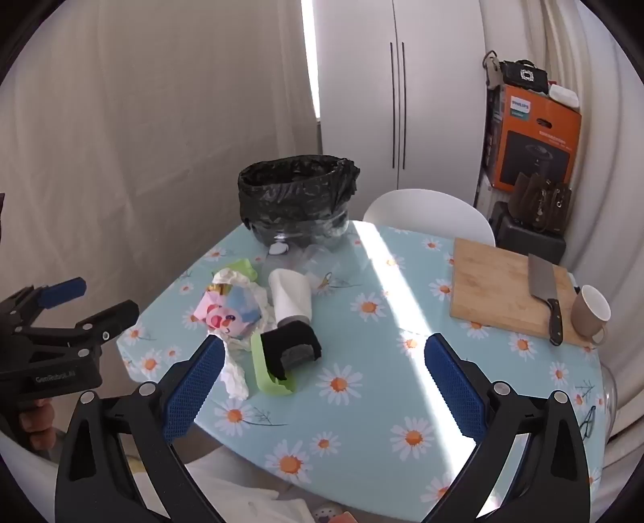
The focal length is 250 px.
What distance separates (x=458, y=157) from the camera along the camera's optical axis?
3.757 ft

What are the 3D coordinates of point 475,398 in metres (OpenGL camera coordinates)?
(0.052, -0.044, -0.062)

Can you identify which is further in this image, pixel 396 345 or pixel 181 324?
pixel 181 324

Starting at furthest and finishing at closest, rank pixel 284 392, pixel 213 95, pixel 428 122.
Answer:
pixel 428 122 > pixel 213 95 > pixel 284 392

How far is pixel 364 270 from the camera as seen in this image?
1.659 feet

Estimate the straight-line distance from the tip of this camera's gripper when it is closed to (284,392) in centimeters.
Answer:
22.4

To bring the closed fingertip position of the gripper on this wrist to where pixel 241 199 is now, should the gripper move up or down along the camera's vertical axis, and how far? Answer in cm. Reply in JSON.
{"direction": "up", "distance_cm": 17.3}

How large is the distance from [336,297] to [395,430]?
259mm

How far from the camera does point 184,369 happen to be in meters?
0.08

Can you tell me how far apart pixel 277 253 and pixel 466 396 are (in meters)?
0.43

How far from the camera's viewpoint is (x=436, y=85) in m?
0.94

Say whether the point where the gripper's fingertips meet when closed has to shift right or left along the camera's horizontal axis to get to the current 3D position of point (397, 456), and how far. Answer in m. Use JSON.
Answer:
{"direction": "right", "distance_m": 0.094}

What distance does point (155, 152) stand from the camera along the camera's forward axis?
0.56 metres

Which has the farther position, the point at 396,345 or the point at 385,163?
the point at 385,163

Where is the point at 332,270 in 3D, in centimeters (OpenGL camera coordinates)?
(2.3, -0.7, -51.0)

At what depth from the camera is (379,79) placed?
1056 millimetres

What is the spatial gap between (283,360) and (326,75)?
5.009 ft

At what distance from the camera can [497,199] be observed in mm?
998

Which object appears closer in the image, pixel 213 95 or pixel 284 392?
pixel 284 392

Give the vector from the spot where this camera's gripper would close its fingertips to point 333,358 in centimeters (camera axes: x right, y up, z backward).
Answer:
(1.8, -10.1, -22.7)

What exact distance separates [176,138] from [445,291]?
854mm

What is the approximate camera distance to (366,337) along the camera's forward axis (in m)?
0.38

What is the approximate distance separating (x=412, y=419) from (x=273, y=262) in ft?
1.17

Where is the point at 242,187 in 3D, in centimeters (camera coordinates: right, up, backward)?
(-15.7, 15.9, -46.0)

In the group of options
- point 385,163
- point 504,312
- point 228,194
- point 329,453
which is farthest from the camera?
point 385,163

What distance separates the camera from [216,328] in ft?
1.15

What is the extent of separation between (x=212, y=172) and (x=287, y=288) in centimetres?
64.6
